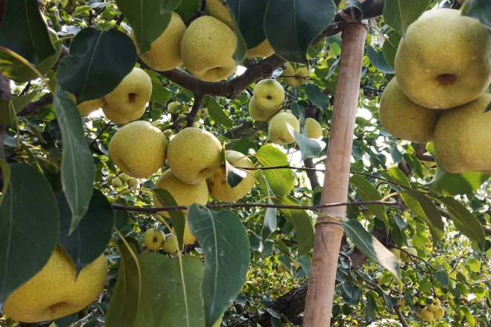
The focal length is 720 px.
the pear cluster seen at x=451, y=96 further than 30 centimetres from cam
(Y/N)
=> Y
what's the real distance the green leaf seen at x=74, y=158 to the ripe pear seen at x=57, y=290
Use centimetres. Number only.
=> 15.9
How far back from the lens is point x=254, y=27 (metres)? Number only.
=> 0.525
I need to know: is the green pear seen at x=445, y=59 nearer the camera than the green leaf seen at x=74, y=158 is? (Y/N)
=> N
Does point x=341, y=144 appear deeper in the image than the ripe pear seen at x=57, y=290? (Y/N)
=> Y
